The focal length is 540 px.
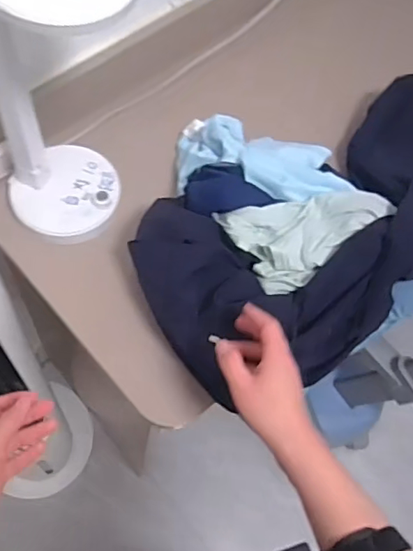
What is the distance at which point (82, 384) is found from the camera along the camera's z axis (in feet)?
4.447

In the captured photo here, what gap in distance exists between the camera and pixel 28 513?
1.266 metres

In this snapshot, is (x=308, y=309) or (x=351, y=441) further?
(x=351, y=441)

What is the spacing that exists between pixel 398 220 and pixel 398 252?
0.042m

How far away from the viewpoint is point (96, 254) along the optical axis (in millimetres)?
695

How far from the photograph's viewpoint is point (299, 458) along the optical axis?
1.501 feet

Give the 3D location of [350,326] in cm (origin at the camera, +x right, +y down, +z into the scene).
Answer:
(16.5, 6.3, 65.1)

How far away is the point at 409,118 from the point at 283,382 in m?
0.502

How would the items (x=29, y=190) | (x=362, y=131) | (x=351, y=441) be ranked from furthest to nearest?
(x=351, y=441), (x=362, y=131), (x=29, y=190)

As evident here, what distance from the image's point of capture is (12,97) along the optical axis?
1.952 ft

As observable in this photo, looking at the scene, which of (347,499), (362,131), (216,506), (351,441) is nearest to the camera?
(347,499)

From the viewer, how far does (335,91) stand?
129.6 cm

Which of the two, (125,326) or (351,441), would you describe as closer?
(125,326)

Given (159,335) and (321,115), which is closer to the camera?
(159,335)

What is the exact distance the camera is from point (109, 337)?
0.663 meters

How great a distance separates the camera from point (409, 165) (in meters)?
0.810

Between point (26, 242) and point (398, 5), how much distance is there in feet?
2.977

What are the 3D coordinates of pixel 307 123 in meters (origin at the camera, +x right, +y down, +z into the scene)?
(0.229, -0.350, 1.341)

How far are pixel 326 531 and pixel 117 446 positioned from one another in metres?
1.004

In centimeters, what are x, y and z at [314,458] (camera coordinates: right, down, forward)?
(9.0, 15.6, 45.6)

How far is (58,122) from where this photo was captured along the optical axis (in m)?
0.829

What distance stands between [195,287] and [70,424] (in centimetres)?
88.6

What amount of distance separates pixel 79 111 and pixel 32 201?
20.9 cm
